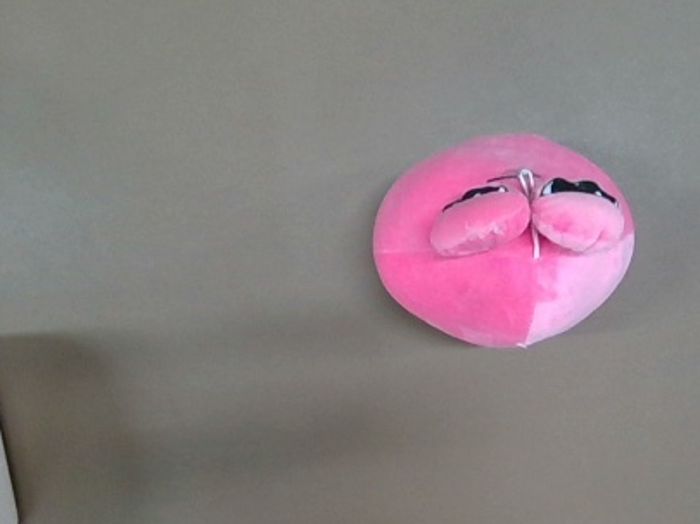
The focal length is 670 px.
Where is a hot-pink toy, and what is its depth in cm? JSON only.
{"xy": [505, 236], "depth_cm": 38.7}
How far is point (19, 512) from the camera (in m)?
0.618
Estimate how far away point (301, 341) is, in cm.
58.4
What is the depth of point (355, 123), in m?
0.550
